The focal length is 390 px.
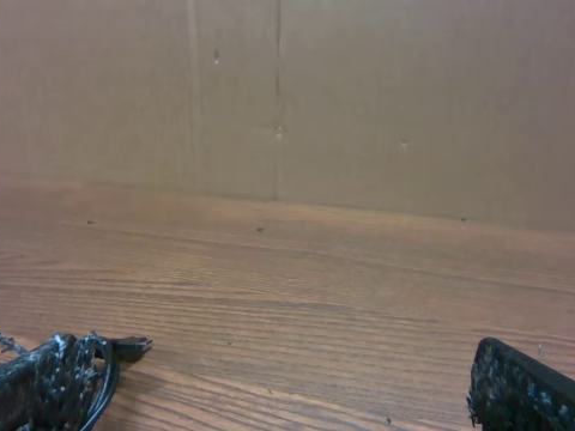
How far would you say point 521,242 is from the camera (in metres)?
0.535

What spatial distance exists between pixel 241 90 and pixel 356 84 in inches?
6.99

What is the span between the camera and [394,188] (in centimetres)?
61.0

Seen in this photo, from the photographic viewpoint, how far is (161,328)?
373mm

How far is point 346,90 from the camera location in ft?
1.872

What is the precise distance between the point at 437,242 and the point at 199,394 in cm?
37.4

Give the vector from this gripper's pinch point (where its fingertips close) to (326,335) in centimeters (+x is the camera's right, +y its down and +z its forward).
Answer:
(3.7, 7.9, 27.2)

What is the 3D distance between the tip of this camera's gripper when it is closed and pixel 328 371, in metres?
0.255

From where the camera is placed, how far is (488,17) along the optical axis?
19.54 inches

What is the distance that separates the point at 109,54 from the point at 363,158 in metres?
0.449

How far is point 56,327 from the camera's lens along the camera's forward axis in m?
0.374

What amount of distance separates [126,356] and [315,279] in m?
0.213

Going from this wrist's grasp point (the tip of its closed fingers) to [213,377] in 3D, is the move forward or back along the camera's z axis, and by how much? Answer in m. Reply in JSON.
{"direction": "forward", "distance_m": 0.227}

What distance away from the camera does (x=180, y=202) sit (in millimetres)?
649

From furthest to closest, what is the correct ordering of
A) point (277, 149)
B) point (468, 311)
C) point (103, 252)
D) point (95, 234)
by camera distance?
point (277, 149)
point (95, 234)
point (103, 252)
point (468, 311)

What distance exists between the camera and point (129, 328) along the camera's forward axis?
1.224 ft

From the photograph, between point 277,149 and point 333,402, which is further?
point 277,149

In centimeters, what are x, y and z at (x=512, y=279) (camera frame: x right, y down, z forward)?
(26.4, 7.5, 45.6)

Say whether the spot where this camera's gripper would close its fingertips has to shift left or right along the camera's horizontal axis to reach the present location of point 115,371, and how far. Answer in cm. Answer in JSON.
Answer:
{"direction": "left", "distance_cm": 13.4}

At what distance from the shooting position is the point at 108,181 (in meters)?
0.729

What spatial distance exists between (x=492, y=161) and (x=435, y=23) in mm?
209

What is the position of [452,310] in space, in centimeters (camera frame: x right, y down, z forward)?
(17.0, 9.8, 40.2)

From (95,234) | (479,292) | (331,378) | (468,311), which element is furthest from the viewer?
(95,234)

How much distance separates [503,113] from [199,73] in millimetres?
453

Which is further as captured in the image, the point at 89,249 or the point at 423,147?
the point at 423,147

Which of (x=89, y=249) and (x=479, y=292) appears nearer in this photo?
(x=479, y=292)

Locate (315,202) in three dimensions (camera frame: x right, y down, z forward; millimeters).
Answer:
(47, -21, 650)
